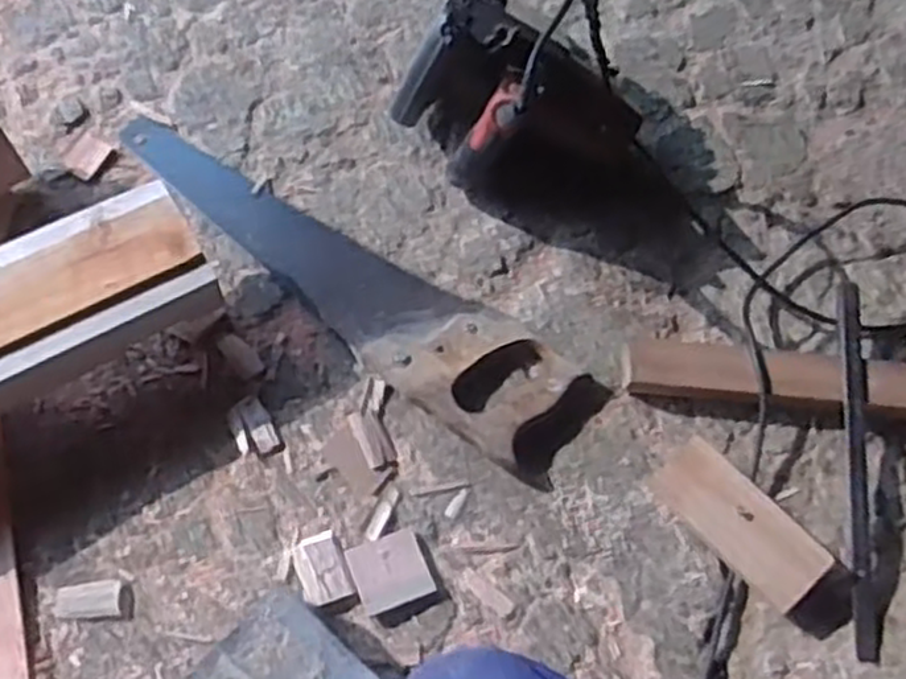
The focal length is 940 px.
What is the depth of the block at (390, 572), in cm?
76.5
